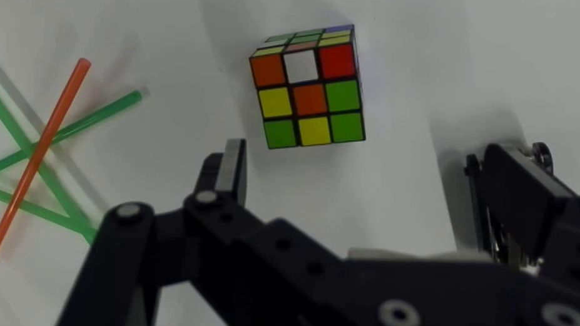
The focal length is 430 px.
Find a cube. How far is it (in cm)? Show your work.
Location: (304, 61)
Endpoints: (257, 93), (359, 82)
Size in pixels = √((359 − 257)² + (93 − 82)²) = 103 px
True size ≈ 5.3 cm
Distance = focal length × true size / size in pixels = 430 × 5.3 / 103 = 22.1 cm
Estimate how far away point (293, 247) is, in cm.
9.1
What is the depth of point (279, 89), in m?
0.224
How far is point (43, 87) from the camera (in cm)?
32.0
